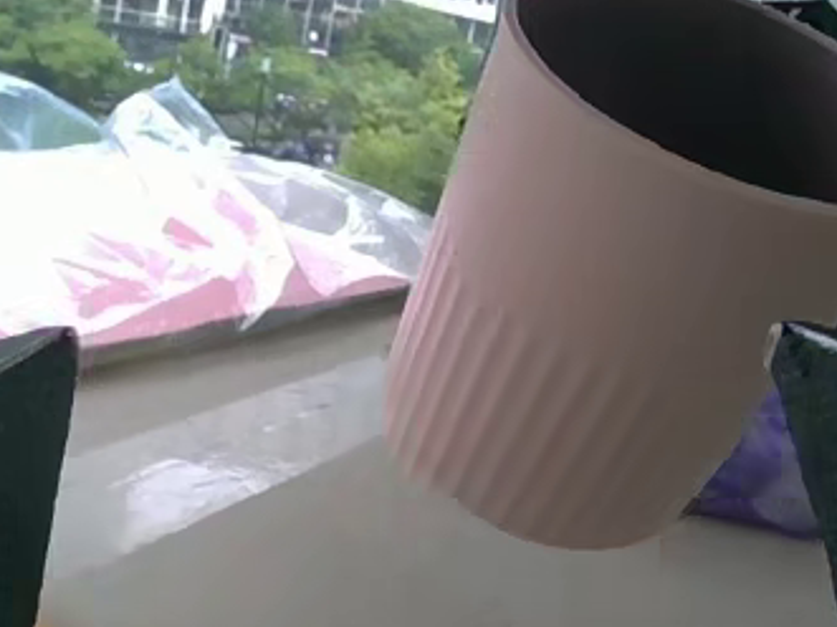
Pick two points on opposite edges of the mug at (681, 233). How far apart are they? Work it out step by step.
True size ≈ 12.1 cm
Endpoints: (584, 546), (754, 3)
Apparent size = √((754 - 584)² + (546 - 3)²) = 569 px
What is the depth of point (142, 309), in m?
0.476
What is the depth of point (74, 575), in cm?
30.7
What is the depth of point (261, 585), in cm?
32.0
